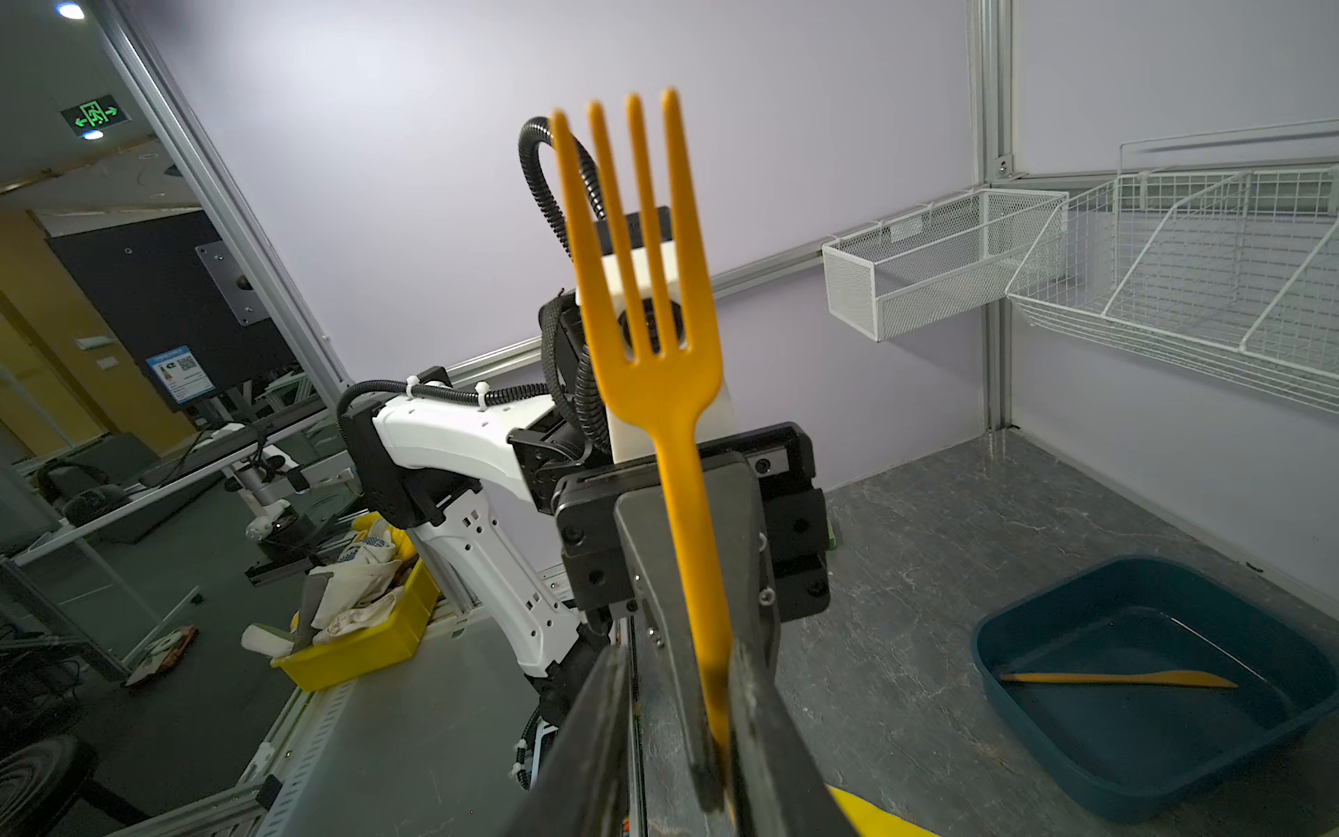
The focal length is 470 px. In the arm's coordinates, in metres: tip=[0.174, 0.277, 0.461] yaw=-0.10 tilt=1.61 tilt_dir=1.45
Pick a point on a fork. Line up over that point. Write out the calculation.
Fork: pixel (681, 471)
Spot straight below the gripper: below the picture
Error right in the picture ≈ 0.012 m
Error up in the picture ≈ 0.013 m
Picture right, in the arm's axes = (cos(yaw), sin(yaw)) = (cos(-0.10), sin(-0.10)) = (0.995, -0.100)
Picture up, in the arm's axes = (-sin(yaw), cos(yaw)) = (0.100, 0.995)
Move = error right × picture right + error up × picture up = 0.012 × (0.995, -0.100) + 0.013 × (0.100, 0.995) = (0.013, 0.012) m
Target = tip + move = (0.174, 0.277) + (0.013, 0.012) = (0.187, 0.289) m
Length of the move = √(0.013² + 0.012²) = 0.018 m
Lined up before the move (within 0.02 m)? 0.018 < 0.02, so yes
